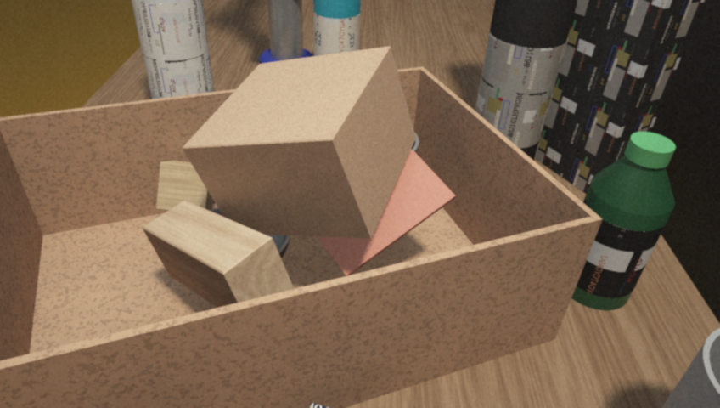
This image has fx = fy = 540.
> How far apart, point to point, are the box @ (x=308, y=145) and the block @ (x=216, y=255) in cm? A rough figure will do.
9 cm
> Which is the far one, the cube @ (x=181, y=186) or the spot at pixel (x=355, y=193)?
The cube @ (x=181, y=186)
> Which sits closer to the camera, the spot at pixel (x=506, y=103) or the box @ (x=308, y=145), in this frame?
The box @ (x=308, y=145)
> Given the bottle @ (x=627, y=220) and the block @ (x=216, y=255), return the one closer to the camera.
The block
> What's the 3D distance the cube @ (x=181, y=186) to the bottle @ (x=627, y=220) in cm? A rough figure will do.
35 cm
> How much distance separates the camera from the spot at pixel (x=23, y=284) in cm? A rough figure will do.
41 cm
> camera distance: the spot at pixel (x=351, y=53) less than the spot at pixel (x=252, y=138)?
No
